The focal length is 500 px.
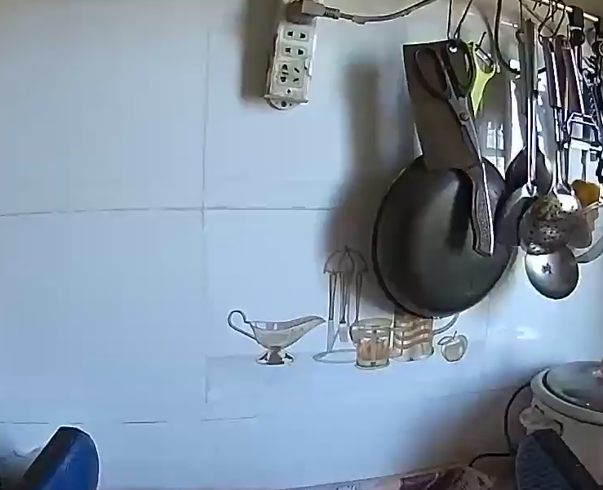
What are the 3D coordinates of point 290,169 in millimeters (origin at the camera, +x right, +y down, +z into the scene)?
(-15, -100, 659)

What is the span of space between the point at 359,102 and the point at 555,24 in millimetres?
356

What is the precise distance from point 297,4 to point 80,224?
0.392 meters

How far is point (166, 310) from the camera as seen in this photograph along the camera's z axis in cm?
63.7

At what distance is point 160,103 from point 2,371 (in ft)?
1.377

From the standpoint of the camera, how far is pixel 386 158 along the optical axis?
690mm

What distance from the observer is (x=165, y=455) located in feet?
2.139

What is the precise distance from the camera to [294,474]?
0.702 m

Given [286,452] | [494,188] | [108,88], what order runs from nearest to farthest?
[108,88]
[494,188]
[286,452]

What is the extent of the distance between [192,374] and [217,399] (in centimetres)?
5.1

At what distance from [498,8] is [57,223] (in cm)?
71.5

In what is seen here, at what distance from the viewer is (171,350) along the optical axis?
2.110 ft

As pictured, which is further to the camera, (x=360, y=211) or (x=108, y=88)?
(x=360, y=211)

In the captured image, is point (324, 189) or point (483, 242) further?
point (324, 189)

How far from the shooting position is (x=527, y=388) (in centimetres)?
75.1

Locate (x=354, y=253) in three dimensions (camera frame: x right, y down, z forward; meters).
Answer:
(0.073, 0.011, 0.691)

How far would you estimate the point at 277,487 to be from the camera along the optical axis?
27.42 inches

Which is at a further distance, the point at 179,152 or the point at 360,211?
the point at 360,211

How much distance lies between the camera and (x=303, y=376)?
0.691 metres

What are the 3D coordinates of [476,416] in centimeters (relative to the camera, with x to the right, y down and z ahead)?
(29.4, 28.2, 77.0)

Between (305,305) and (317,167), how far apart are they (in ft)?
0.615

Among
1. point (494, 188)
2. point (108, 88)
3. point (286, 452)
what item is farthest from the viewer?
point (286, 452)

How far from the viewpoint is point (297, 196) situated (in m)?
0.665
